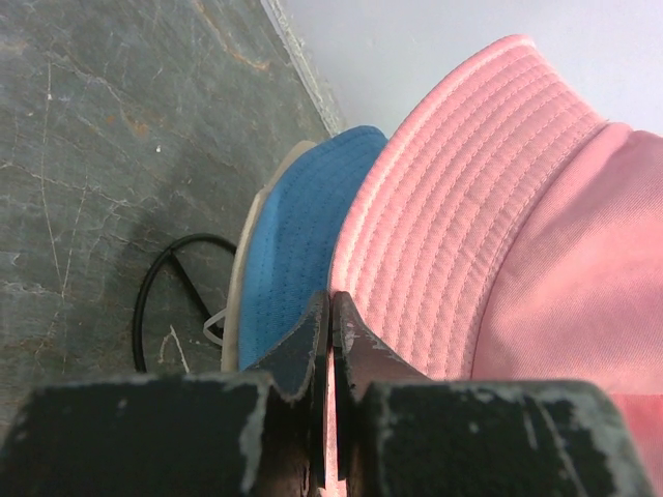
What's the as-the-crow-flies distance from the spot at pixel x=9, y=222 to the blue hat at x=295, y=249 (mm)? Digits only. 141
For this image, determine the depth of the spot at pixel x=23, y=116. In mm, please. Digits only. 201
how far away is the blue hat at x=295, y=249 from the camera in this shot
In mm, please. Digits only. 165
Estimate the real-world distance between the spot at pixel x=23, y=116 and the spot at pixel x=496, y=265. In mm, please. Digits only. 241
Based on this photo, what's the distance between the spot at pixel x=362, y=335 and the spot at pixel x=451, y=209 (mm)? Digits only. 91
Camera-to-spot at pixel x=362, y=335 range (mm)? Digits only. 101
So how far away from us is the spot at pixel x=625, y=41 in this picture (mm)? Digits only. 447
